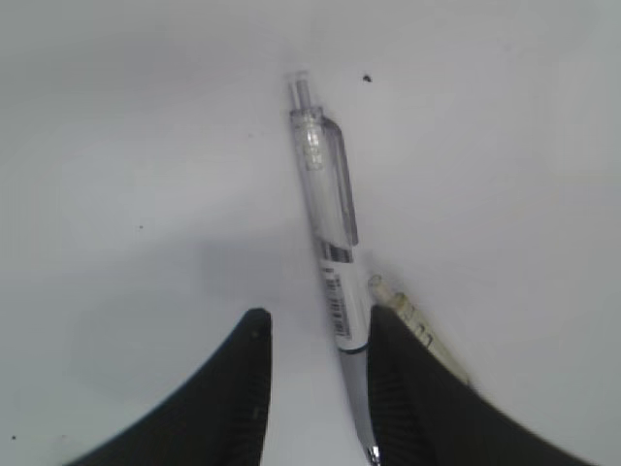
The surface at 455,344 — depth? About 179 millimetres
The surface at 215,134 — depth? About 154 millimetres
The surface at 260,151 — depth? About 157 millimetres
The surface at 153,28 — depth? About 146 millimetres
